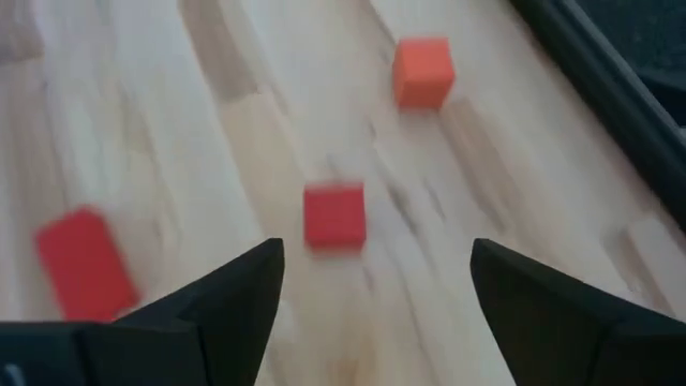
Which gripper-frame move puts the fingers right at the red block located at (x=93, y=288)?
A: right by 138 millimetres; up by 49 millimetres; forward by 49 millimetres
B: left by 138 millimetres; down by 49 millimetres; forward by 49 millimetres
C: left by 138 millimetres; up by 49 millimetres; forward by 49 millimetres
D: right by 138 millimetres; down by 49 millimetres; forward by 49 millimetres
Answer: B
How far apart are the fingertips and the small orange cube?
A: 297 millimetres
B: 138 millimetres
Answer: B
